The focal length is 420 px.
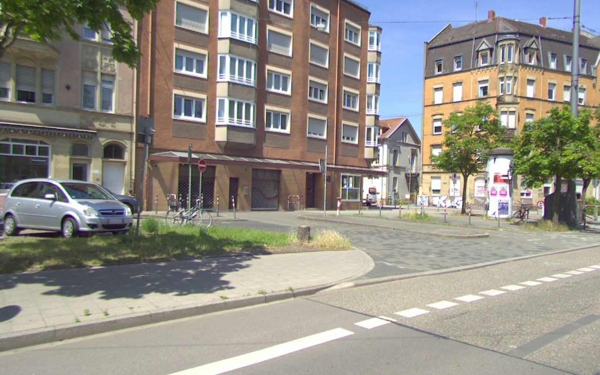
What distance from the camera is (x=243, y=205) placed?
2845 cm

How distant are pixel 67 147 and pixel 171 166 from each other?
5.53 metres

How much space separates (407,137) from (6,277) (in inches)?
2167

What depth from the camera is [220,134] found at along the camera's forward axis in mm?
26988

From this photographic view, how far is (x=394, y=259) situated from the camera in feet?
32.7

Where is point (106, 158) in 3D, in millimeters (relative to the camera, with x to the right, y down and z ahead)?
(-10671, -1547, 23587)

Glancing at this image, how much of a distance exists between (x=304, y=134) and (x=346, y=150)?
5.00m

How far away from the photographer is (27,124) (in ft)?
69.6

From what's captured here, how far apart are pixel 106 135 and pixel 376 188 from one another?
35.2 metres

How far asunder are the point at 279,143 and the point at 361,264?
21628 mm

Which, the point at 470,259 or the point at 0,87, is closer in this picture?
the point at 470,259

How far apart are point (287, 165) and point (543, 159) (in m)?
15.2

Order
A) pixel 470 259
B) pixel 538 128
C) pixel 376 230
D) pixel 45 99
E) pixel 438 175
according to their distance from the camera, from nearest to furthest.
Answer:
pixel 470 259 < pixel 376 230 < pixel 538 128 < pixel 45 99 < pixel 438 175

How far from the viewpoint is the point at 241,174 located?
2832 cm

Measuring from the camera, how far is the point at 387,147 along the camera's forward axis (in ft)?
177

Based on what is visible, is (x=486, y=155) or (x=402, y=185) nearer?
(x=486, y=155)

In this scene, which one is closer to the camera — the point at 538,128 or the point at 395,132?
the point at 538,128

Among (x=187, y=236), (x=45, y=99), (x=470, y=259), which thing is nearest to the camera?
(x=470, y=259)

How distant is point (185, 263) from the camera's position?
791 cm

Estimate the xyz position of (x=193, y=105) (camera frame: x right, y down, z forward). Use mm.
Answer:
(-6554, -4894, 26450)

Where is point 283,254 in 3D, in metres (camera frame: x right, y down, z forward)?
(-0.36, 1.46, 9.54)

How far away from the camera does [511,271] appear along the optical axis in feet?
28.5

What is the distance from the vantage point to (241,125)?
27.6m
